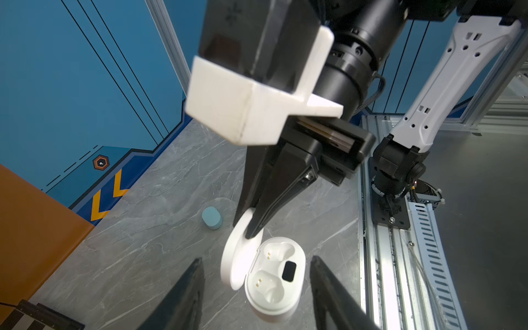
Would carrying the closed pale blue oval case @ column 212, row 217 to the white charging case @ column 275, row 281 move it farther from the camera or closer to the camera?
closer
To bring the closed pale blue oval case @ column 212, row 217 into line with the stationary gripper, toward which side of the picture should it be moved?
right
quick one: gripper goes right, does it move toward the white charging case @ column 275, row 281? (Y/N)
Y
